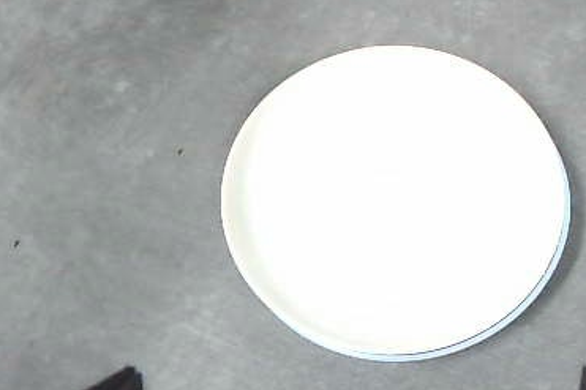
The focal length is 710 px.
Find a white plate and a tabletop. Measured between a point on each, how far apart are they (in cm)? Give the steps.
White plate: at (395, 198), depth ~ 45.0 cm
Tabletop: at (35, 78), depth ~ 53.7 cm
Offset in the image plane ~ 28.2 cm
Depth offset = 53.7 - 45.0 = 8.7 cm
Total distance = sqrt(offset in the image plane**2 + depth offset**2) = sqrt(28.2**2 + 8.7**2) = 29.5 cm
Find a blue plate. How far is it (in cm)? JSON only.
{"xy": [558, 264], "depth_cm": 42.1}
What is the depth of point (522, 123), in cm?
44.5
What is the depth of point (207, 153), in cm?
48.7
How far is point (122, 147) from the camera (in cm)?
49.7
